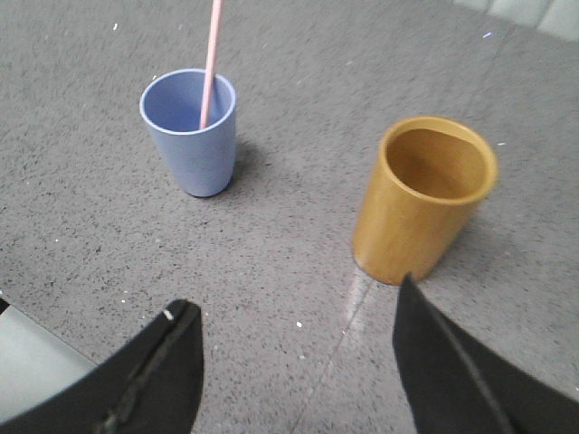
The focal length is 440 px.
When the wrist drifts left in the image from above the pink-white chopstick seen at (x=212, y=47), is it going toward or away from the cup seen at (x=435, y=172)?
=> Away from.
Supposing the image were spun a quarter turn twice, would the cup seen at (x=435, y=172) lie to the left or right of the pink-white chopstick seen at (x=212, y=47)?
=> Left.
